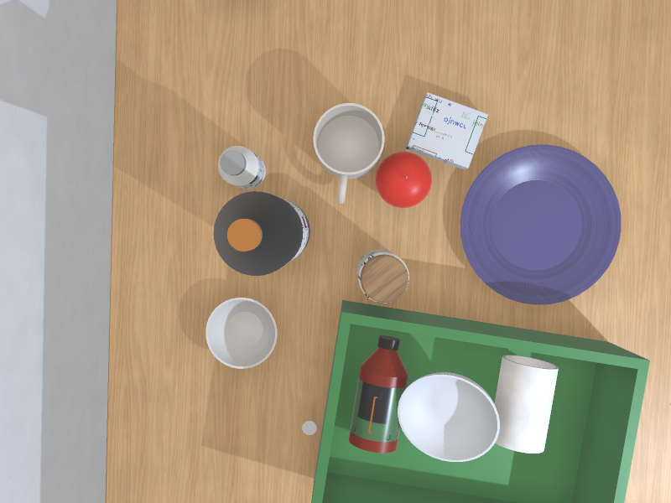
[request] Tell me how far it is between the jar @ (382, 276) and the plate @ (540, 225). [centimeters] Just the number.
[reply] 26
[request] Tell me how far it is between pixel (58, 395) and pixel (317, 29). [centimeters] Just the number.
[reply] 72
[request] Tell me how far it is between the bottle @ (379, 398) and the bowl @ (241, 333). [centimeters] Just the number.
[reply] 22
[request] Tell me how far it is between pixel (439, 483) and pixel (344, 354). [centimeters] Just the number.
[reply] 28
